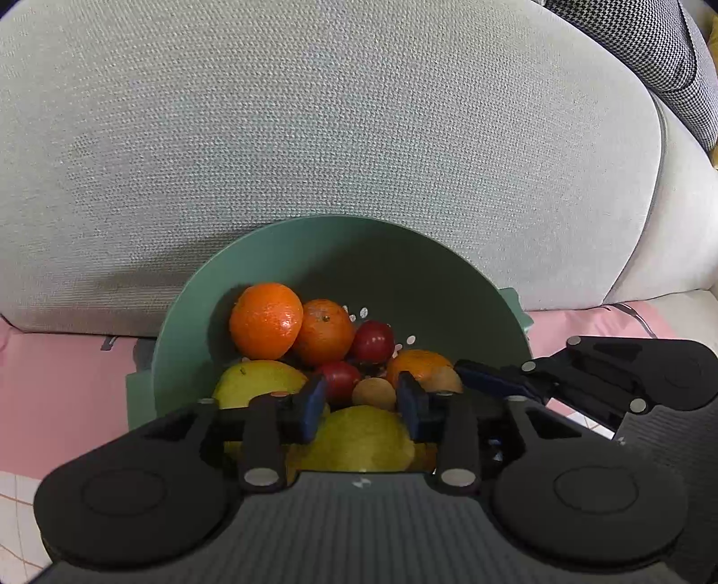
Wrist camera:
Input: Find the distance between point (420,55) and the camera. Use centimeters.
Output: 16.4
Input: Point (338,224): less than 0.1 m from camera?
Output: no
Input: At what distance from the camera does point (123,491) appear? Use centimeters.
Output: 4.5
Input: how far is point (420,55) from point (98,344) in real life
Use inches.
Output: 12.6
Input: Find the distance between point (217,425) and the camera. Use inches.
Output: 3.3
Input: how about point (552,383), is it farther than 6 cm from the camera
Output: yes
